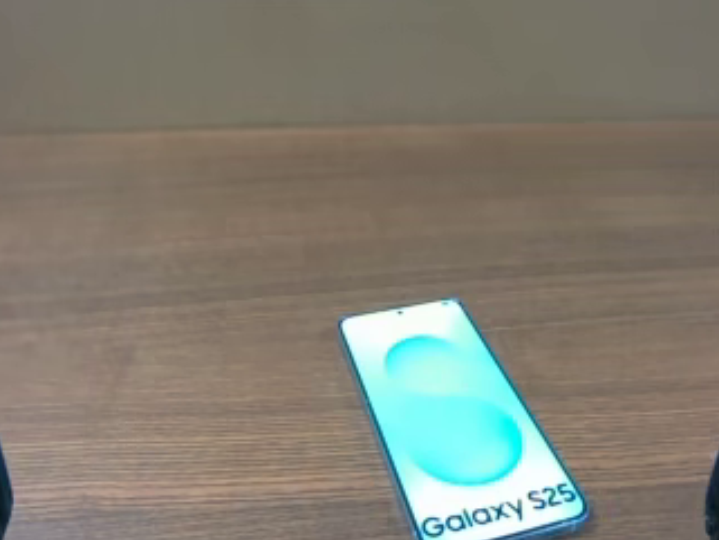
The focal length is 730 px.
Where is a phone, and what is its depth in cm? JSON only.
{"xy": [491, 498], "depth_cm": 28.5}
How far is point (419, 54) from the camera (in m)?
0.603
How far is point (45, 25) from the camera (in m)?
0.564
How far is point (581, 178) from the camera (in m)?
0.542
